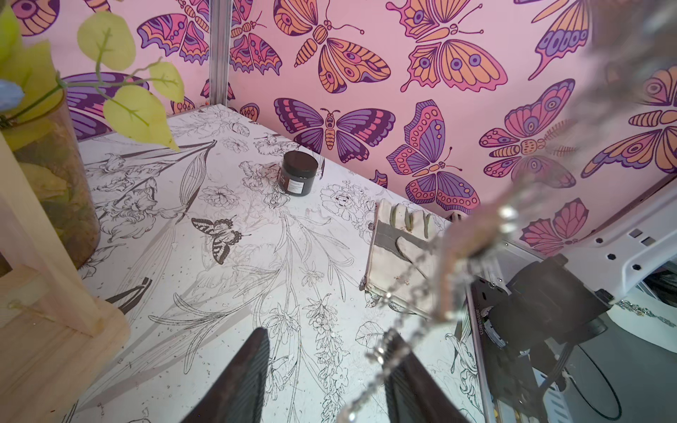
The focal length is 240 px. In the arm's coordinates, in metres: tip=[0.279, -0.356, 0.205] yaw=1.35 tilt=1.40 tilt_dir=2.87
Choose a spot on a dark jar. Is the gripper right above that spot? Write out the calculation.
Dark jar: pixel (294, 179)
Going straight down, the gripper lands: below the picture
Gap right in the picture ~ -0.021 m
Gap up in the picture ~ 0.350 m
Picture right, in the arm's axes = (cos(yaw), sin(yaw)) = (cos(1.35), sin(1.35)) = (0.219, 0.976)
Picture up, in the arm's axes = (-sin(yaw), cos(yaw)) = (-0.976, 0.219)
Move = gap right * picture right + gap up * picture up = -0.021 * (0.219, 0.976) + 0.350 * (-0.976, 0.219) = (-0.346, 0.056) m
Target = tip + move = (0.279, -0.356) + (-0.346, 0.056) = (-0.067, -0.300) m
Length of the move = sqrt((-0.346)**2 + 0.056**2) = 0.351 m
Lined up (within 0.02 m)? 0.351 >= 0.02, so no
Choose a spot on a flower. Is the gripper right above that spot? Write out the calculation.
Flower: pixel (219, 196)
Going straight down, the gripper lands: below the picture
Gap right in the picture ~ -0.142 m
Gap up in the picture ~ 0.299 m
Picture right, in the arm's axes = (cos(yaw), sin(yaw)) = (cos(1.35), sin(1.35)) = (0.219, 0.976)
Picture up, in the arm's axes = (-sin(yaw), cos(yaw)) = (-0.976, 0.219)
Move = gap right * picture right + gap up * picture up = -0.142 * (0.219, 0.976) + 0.299 * (-0.976, 0.219) = (-0.323, -0.073) m
Target = tip + move = (0.279, -0.356) + (-0.323, -0.073) = (-0.044, -0.429) m
Length of the move = sqrt((-0.323)**2 + (-0.073)**2) = 0.331 m
Lined up (within 0.02 m)? 0.331 >= 0.02, so no
